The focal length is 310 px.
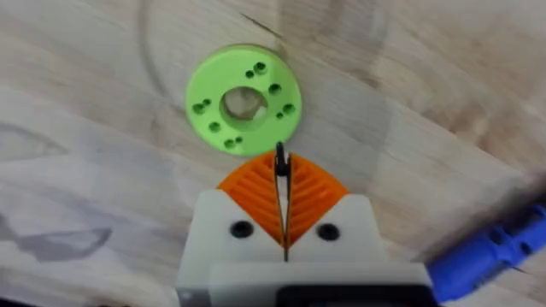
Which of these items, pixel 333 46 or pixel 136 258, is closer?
pixel 333 46

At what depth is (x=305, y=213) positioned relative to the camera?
0.16 meters

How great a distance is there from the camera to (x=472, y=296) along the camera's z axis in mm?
413

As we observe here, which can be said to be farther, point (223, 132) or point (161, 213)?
point (161, 213)

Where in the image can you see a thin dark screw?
(280,164)

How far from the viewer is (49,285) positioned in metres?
0.39

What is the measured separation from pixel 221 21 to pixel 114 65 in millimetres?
90

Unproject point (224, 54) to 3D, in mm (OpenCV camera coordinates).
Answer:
(-34, -69, 216)

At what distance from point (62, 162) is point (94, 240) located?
0.11 meters

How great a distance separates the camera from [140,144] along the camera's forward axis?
279mm

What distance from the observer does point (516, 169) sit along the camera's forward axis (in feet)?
0.99

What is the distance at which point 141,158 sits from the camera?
28.8 centimetres

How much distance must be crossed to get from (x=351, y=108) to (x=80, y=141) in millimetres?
237

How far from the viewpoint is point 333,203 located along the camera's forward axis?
16.3 centimetres

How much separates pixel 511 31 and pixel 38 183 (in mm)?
426

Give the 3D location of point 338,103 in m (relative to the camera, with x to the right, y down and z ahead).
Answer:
(0.055, -0.041, 0.260)

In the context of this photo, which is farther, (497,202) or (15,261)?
(15,261)

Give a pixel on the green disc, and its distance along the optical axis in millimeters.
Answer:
(243, 101), 254 millimeters

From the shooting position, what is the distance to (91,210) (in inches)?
12.76
